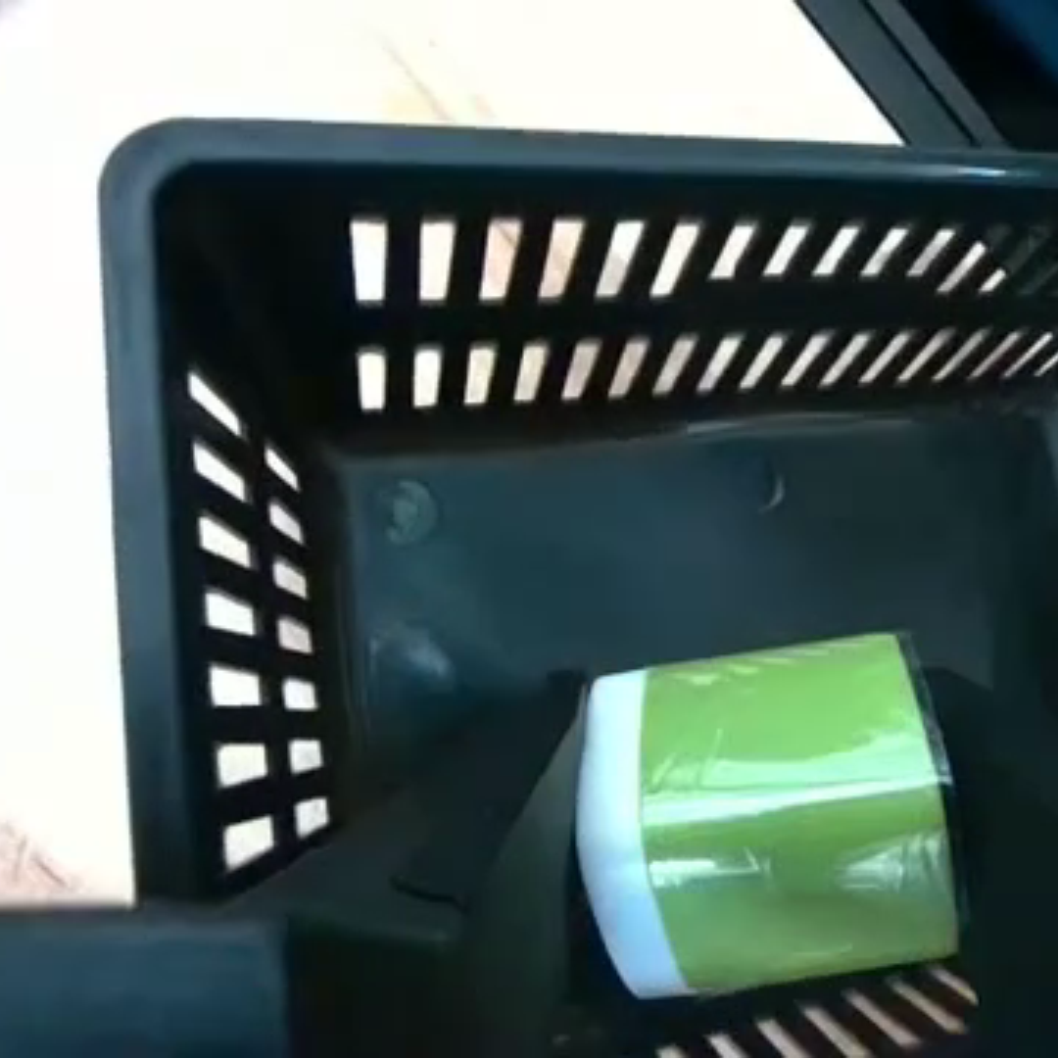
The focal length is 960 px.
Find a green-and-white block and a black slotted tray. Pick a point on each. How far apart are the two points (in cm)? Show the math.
Green-and-white block: pixel (768, 809), depth ≈ 8.5 cm
Black slotted tray: pixel (257, 621), depth ≈ 10.3 cm
Gap in the image plane ≈ 5.6 cm
Depth gap = 10.3 - 8.5 = 1.8 cm
Total distance = √(gap in the image plane² + depth gap²) = √(5.6² + 1.8²) = 5.9 cm
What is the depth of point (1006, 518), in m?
0.165
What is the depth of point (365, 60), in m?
0.149
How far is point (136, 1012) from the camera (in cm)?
3.6
